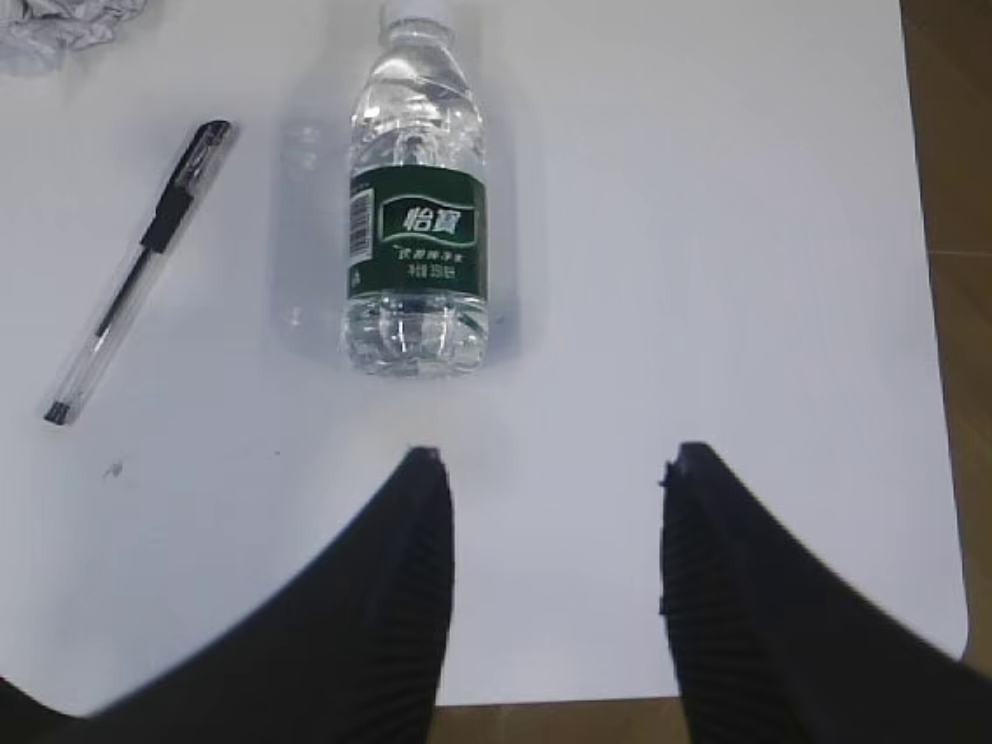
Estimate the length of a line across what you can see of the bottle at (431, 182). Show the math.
Physical size ~ 5.5 cm
Edge pixels: (350, 182), (480, 182)
Apparent size = 480 - 350 = 130 px
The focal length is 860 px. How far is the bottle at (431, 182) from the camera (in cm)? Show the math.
Distance from the camera = focal length * physical size / apparent size = 860 * 5.5 / 130 = 36.4 cm
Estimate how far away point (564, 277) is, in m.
0.421
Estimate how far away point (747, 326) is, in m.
0.431
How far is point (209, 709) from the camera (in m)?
0.062
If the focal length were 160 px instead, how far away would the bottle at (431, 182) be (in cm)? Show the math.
Distance from the camera = focal length * physical size / apparent size = 160 * 5.5 / 130 = 6.8 cm
